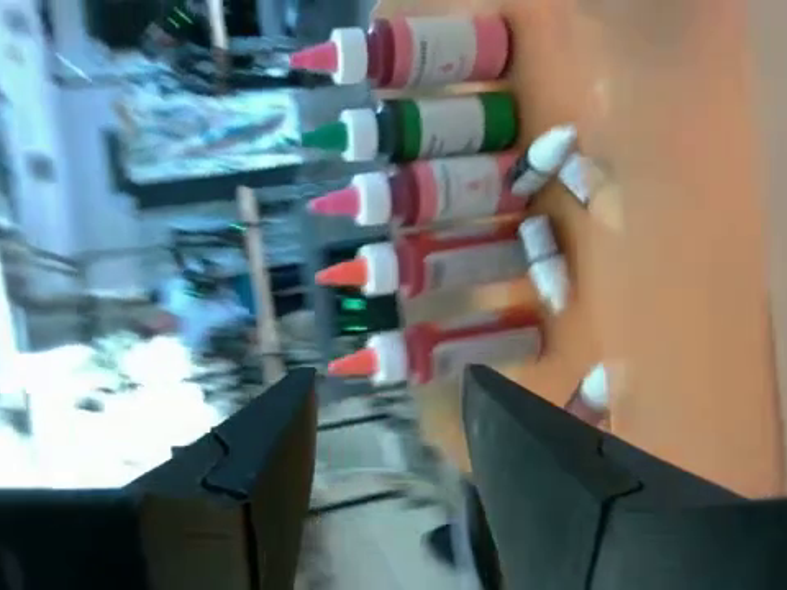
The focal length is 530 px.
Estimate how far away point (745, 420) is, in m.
0.183
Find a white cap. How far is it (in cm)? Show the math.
Location: (358, 117)
Edge pixels: (359, 108), (359, 159)
Span in pixels = 159 - 108 = 51 px
Real span: about 2.6 cm
Depth = focal length * real span / span in pixels = 530 * 2.6 / 51 = 27.0 cm
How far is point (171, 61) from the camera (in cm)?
305.1
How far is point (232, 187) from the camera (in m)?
3.047
